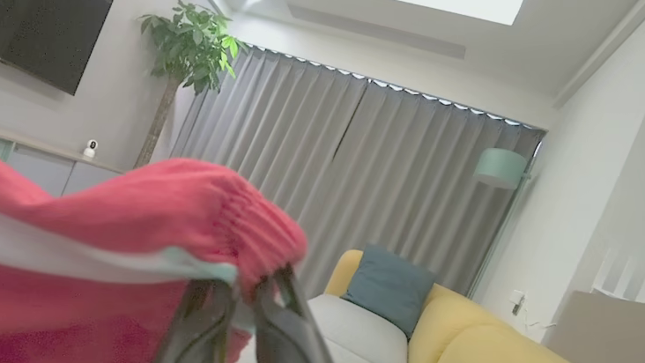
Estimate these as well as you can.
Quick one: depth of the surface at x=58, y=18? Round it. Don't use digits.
eight feet
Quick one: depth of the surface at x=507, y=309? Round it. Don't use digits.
eight feet
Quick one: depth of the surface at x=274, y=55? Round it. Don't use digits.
fourteen feet
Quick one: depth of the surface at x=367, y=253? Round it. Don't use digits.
ten feet
